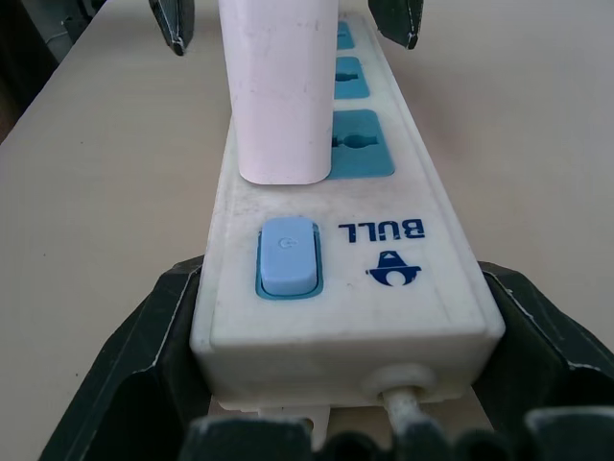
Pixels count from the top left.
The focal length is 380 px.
the pale blue switch depth (inches): 3
